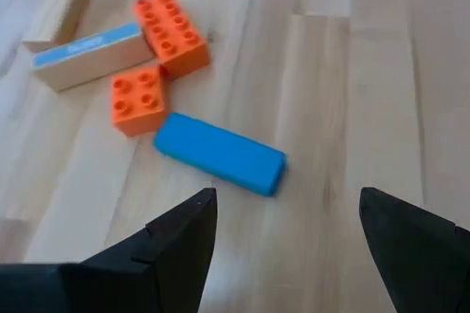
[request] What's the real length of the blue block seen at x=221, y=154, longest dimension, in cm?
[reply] 8
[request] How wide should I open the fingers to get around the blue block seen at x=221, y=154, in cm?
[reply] 3
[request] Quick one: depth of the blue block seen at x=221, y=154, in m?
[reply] 0.17
